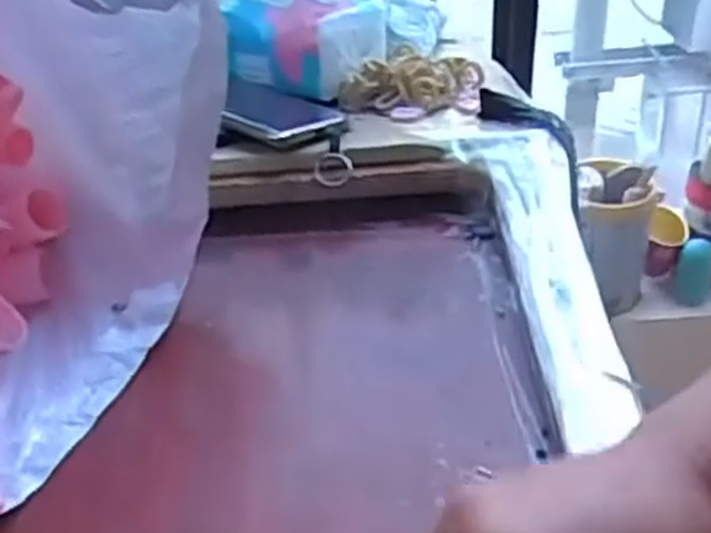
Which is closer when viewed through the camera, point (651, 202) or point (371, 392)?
point (371, 392)

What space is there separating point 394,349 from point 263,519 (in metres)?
0.134

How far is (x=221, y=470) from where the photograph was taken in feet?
1.427

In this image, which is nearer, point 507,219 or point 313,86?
point 507,219

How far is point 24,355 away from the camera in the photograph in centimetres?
49.3

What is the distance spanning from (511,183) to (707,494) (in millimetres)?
341

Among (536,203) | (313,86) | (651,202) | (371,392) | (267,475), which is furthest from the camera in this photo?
(651,202)

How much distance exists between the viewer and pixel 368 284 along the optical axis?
0.552 metres

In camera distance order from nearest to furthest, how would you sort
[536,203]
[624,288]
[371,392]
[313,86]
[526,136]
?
1. [371,392]
2. [536,203]
3. [526,136]
4. [313,86]
5. [624,288]

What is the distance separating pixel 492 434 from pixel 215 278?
0.690 feet

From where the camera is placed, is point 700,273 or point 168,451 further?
point 700,273

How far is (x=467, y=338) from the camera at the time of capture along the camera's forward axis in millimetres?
512

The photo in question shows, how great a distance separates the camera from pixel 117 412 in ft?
1.548

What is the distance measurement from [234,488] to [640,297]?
40.11 inches

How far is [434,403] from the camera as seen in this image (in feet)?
1.541

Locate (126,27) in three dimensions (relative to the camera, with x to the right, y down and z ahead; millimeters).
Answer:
(-129, -135, 502)

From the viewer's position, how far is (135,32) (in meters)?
0.506

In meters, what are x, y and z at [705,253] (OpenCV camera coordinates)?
(0.504, -0.019, 1.296)

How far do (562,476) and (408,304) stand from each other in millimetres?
267

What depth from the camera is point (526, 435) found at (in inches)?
17.43

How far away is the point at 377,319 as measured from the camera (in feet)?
1.715

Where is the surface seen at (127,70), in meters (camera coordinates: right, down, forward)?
(-0.132, -0.113, 0.518)

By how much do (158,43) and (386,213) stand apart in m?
0.191
